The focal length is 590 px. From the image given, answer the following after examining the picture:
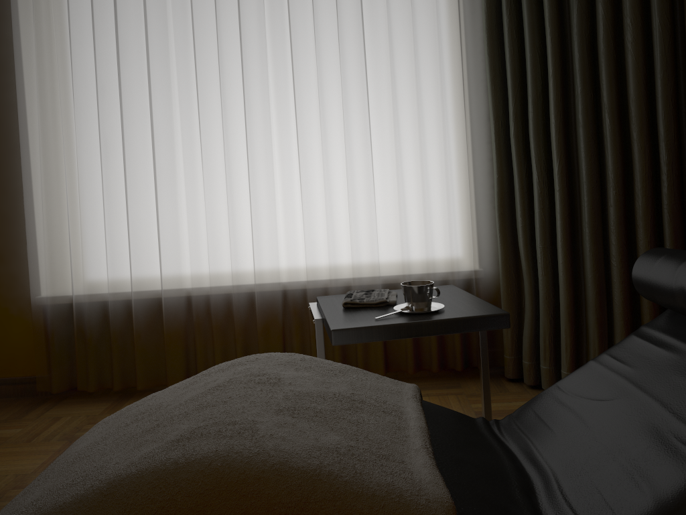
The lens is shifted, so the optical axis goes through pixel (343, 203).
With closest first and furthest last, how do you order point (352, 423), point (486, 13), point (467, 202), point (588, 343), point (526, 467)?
point (352, 423) → point (526, 467) → point (588, 343) → point (486, 13) → point (467, 202)

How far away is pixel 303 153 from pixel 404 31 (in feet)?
2.34

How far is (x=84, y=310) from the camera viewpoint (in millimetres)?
2709

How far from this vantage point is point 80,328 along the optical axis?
273 cm

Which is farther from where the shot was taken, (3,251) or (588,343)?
(3,251)

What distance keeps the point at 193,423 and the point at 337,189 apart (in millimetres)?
1754

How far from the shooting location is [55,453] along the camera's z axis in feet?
7.06

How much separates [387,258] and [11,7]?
2066 millimetres

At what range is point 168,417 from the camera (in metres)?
1.10

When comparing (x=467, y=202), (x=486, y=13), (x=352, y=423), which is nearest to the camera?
(x=352, y=423)

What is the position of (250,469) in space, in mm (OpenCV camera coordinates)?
(-134, 386, 860)

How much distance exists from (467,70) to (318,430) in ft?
6.53

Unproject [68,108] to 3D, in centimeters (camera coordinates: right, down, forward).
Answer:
(-125, -44, 270)

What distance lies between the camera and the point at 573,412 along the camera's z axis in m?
1.24

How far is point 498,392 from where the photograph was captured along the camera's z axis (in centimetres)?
247

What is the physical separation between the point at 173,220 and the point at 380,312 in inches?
51.7

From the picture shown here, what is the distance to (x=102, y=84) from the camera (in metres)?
2.69

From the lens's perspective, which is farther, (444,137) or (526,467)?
(444,137)

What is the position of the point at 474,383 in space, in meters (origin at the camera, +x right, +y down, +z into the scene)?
(0.58, 0.79, 2.60)

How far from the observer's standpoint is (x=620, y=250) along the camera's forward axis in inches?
85.5

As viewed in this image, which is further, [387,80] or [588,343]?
[387,80]

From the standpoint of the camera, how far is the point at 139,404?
1360 mm

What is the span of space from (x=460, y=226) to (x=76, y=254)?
1762 millimetres
